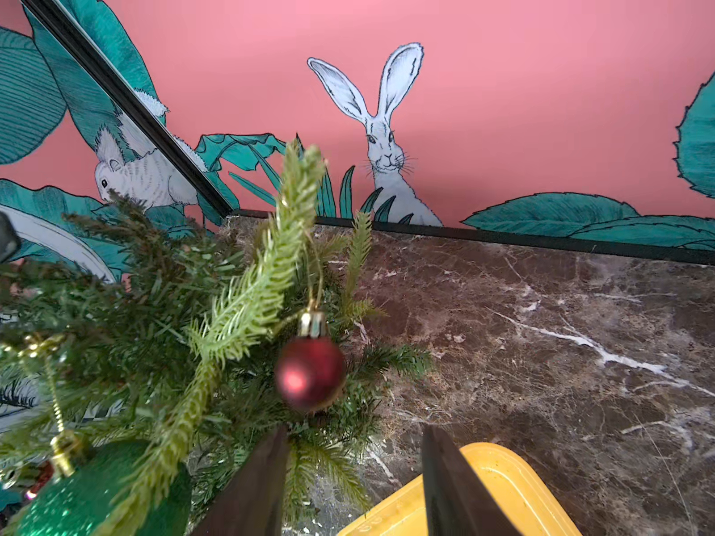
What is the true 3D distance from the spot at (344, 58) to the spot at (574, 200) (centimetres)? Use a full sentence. The 3D distance between the spot at (344, 58) and the spot at (574, 200) comes to 37 cm.
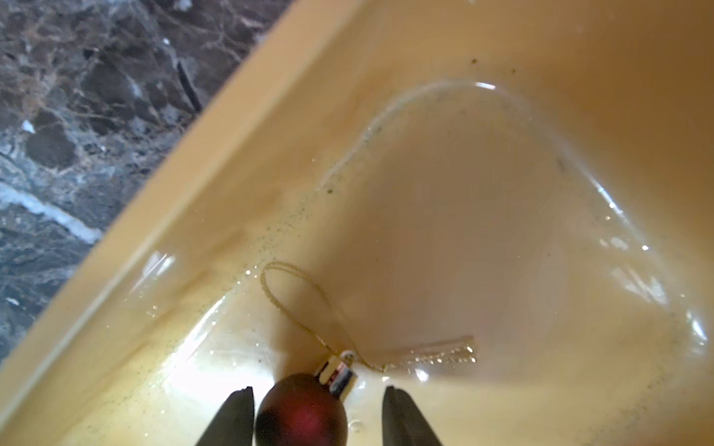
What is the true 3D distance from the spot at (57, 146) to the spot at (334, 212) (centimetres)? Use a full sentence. The 3D distance between the spot at (57, 146) and the spot at (334, 212) comes to 9 cm.
